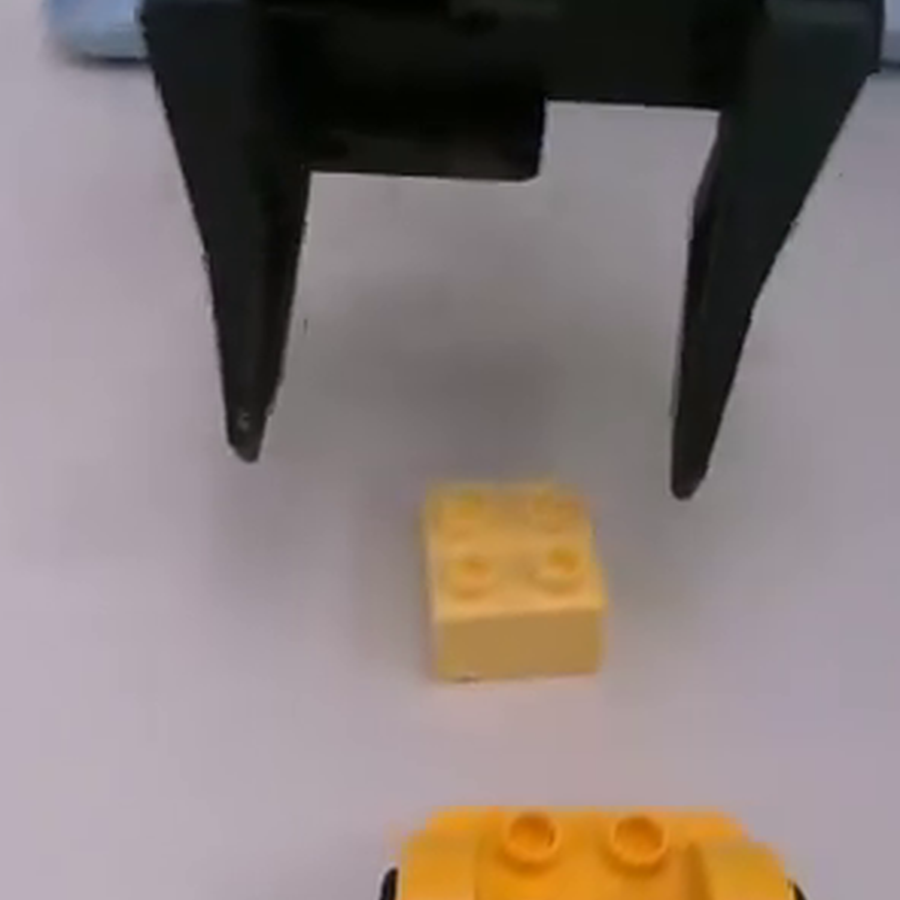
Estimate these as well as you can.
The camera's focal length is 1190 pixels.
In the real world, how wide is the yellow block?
approximately 3.4cm
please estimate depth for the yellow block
approximately 22.7cm
